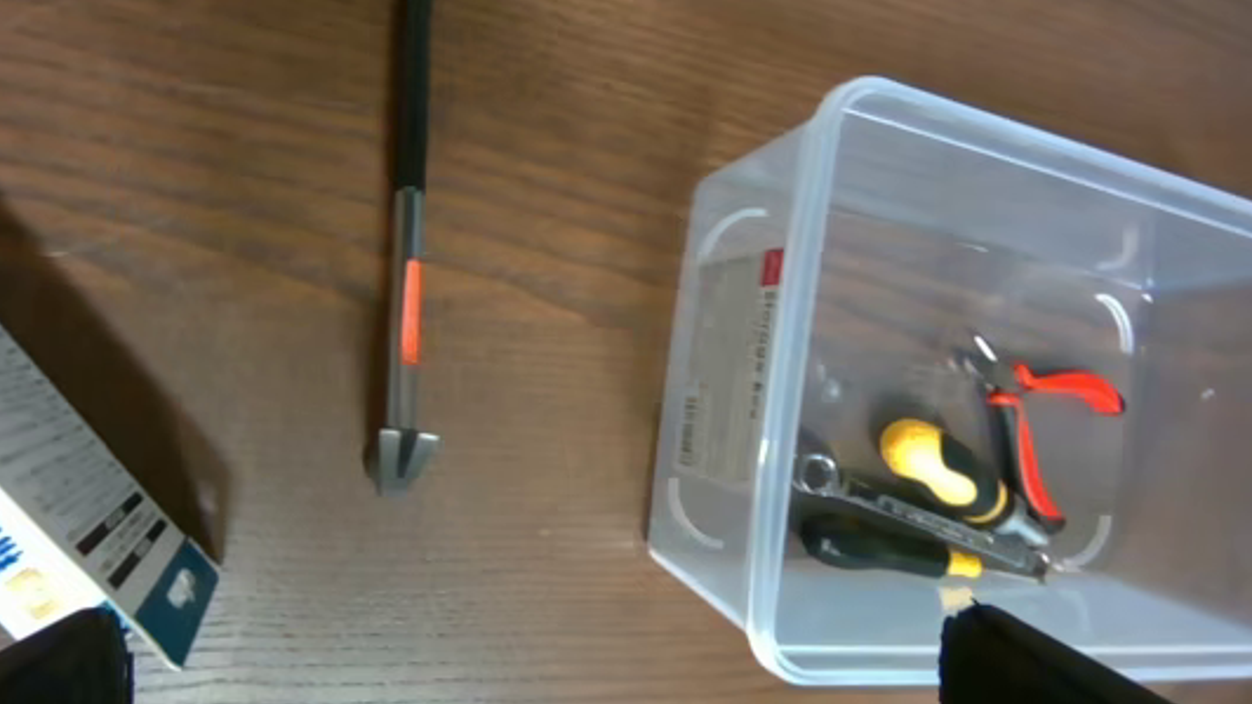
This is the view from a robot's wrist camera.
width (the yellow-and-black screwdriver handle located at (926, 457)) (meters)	0.03
